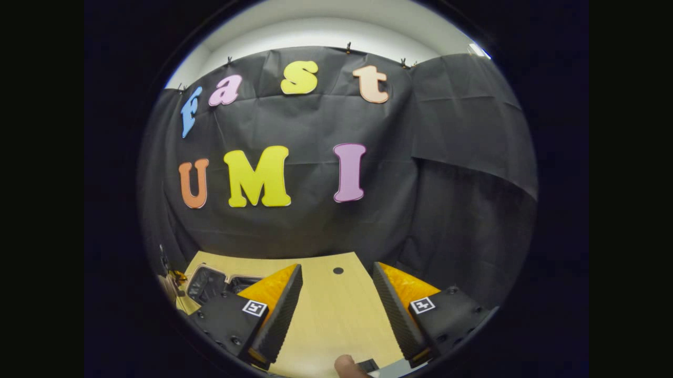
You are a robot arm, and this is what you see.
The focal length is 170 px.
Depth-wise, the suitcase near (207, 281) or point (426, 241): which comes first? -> suitcase near (207, 281)
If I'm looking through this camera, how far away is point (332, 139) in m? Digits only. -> 0.740
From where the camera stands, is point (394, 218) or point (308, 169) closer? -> point (308, 169)
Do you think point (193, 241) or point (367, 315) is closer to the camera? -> point (367, 315)
